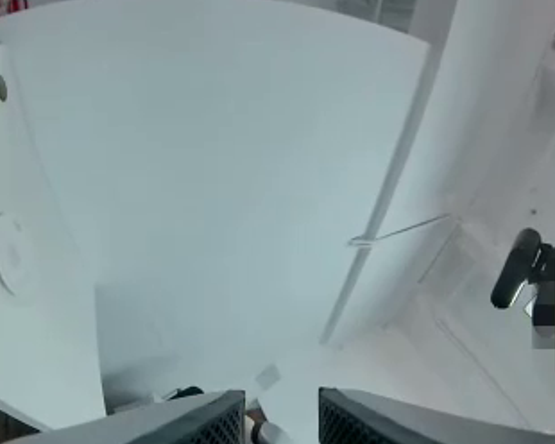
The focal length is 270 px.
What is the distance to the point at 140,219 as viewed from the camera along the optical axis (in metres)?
0.857

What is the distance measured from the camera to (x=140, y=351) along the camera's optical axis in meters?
1.210

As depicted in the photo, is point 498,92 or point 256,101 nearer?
point 256,101

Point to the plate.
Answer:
[2, 251]

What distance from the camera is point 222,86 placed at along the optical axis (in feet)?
2.464

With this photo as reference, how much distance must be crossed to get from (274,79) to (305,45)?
0.480ft

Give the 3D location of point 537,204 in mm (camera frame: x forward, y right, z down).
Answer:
(1523, 1911, -179)

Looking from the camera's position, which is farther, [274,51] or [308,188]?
[308,188]

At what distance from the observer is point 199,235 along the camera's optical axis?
39.65 inches

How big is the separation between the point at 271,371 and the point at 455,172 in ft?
6.784

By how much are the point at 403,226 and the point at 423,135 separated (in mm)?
609

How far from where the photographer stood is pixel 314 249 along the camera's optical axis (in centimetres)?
139.0

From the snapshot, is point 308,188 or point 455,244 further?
point 455,244

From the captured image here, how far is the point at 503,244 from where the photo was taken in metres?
1.743

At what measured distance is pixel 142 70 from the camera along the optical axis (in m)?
0.627

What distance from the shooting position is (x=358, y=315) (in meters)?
2.078

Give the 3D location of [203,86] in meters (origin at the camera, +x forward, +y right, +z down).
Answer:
(0.726, -0.210, -0.385)

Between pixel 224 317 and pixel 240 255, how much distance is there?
1.427 feet
